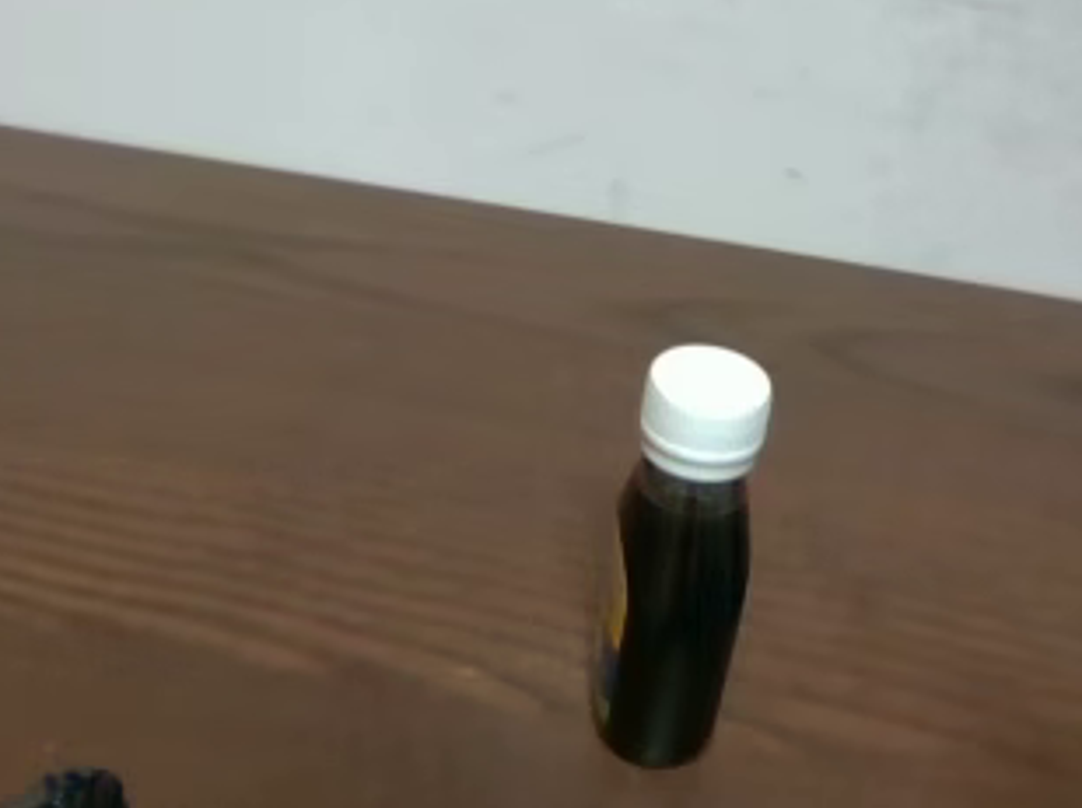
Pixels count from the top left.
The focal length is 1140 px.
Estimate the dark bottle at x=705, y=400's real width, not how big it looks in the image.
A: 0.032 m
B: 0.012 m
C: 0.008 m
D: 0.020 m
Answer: A
